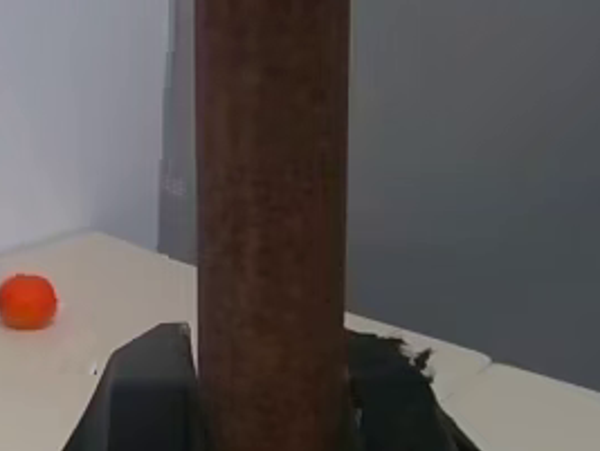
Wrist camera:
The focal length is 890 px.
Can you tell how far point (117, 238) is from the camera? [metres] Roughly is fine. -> 0.85
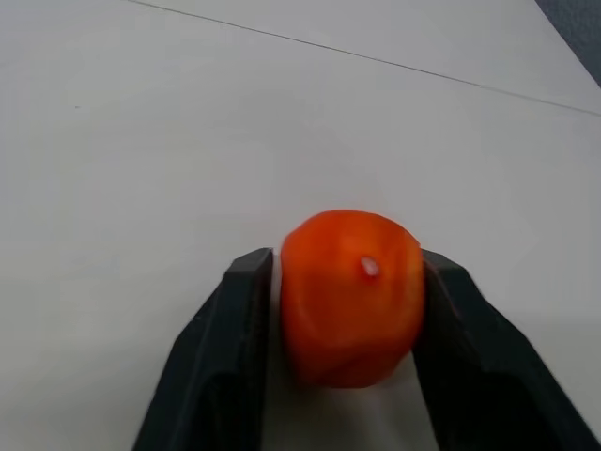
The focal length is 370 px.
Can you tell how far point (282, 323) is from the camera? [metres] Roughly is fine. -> 0.08
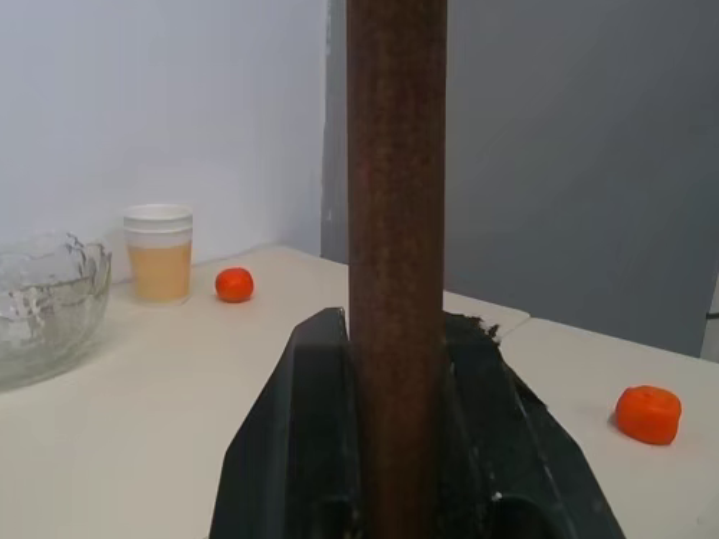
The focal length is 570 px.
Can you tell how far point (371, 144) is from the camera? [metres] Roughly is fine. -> 0.07
